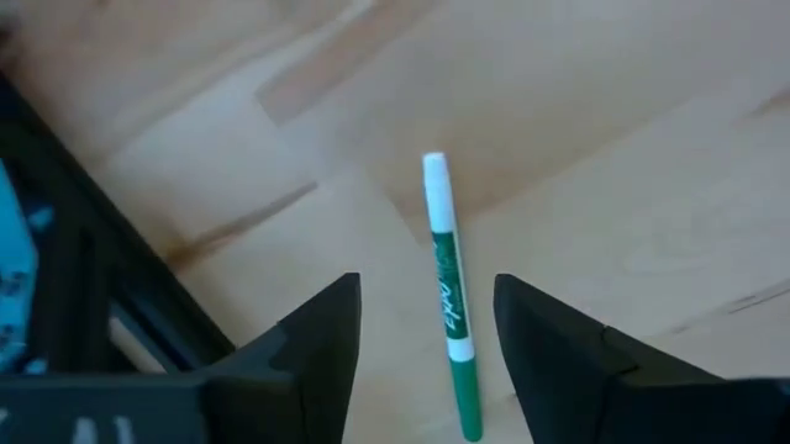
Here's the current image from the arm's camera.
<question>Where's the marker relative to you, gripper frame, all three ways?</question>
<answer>4 millimeters to the right, 25 millimeters up and 59 millimeters forward from the fingertips.</answer>
